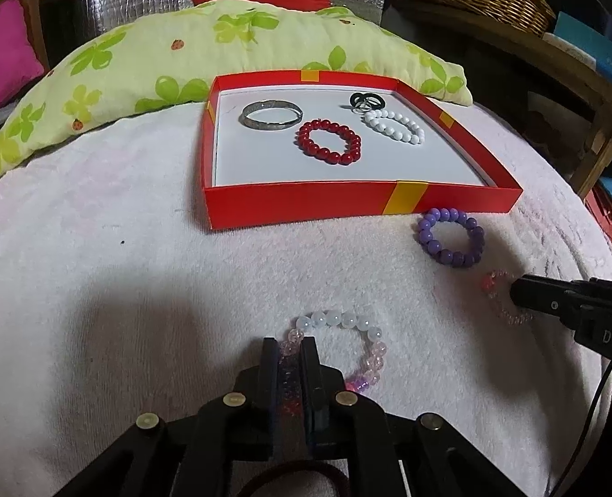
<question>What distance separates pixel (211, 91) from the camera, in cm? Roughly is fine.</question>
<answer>The camera is 26 cm from pixel (211, 91).</answer>
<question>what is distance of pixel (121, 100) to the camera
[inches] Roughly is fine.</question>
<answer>About 11 in.</answer>
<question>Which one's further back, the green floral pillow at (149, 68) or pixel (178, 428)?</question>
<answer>The farther one is the green floral pillow at (149, 68).</answer>
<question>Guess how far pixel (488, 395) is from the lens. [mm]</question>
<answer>112 mm from the camera.</answer>
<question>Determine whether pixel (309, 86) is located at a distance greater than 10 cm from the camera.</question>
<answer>yes</answer>
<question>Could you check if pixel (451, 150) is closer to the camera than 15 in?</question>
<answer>yes</answer>
